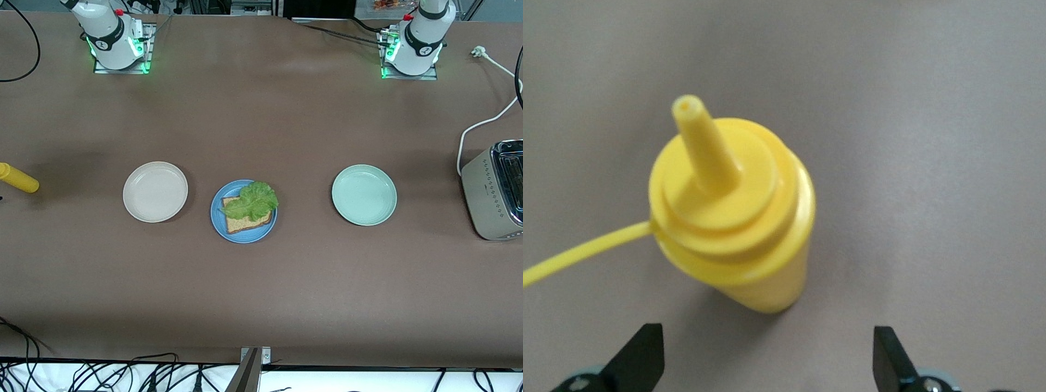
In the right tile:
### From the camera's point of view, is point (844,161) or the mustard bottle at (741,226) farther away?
point (844,161)

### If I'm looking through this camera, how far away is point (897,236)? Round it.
23 cm

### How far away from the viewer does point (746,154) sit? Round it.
9 cm

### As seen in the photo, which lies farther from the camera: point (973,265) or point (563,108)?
point (563,108)

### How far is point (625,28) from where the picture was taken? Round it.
31 cm

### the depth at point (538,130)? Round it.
28 cm

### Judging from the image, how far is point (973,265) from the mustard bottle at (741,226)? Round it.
19 cm

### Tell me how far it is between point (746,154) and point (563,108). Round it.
26 cm

